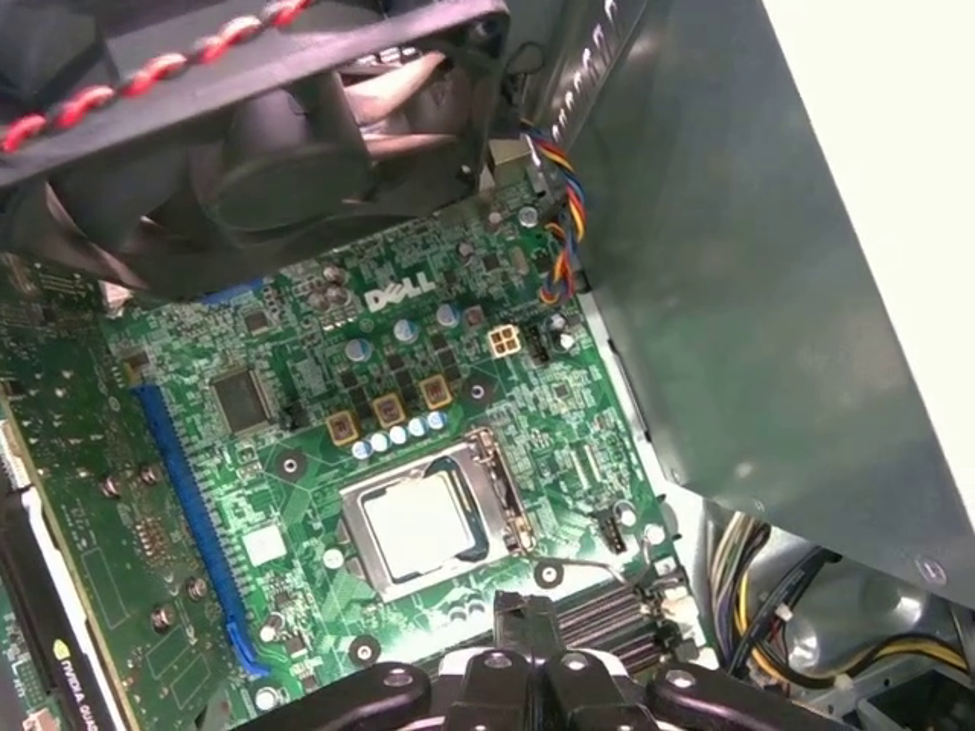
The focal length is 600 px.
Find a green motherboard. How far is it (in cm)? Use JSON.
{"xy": [390, 434], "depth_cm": 22.2}
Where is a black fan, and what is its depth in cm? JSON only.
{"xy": [255, 175], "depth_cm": 11.8}
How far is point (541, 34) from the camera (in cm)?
17.4
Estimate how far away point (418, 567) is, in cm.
22.2
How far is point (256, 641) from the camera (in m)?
0.222
